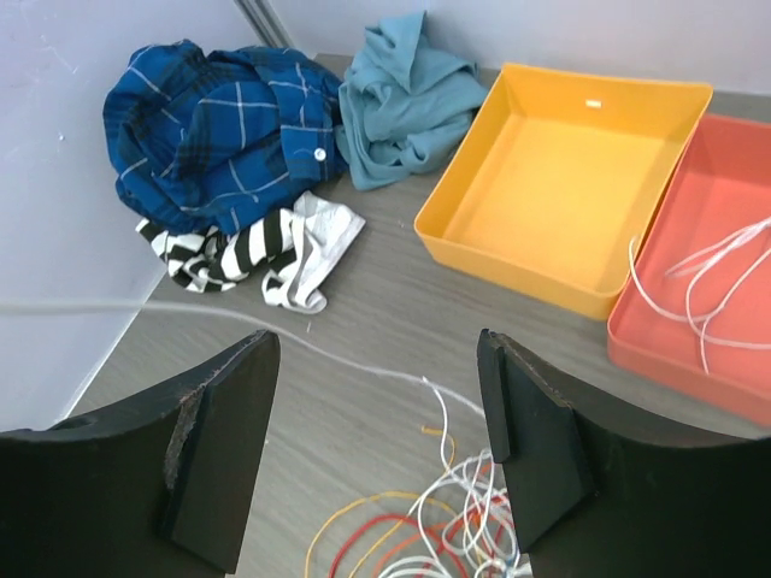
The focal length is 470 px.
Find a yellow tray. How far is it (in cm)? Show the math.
Location: (558, 175)
Endpoints: (504, 284), (601, 77)
Size in the image = sqrt((601 - 504)**2 + (284 - 77)**2) = 229 px
Real size ~ 20.3 cm
Depth = focal length * real size / size in the image = 470 * 20.3 / 229 = 41.7 cm
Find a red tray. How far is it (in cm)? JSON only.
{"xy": [718, 193], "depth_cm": 39.5}
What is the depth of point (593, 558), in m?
0.076
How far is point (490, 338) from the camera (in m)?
0.143
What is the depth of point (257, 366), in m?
0.126
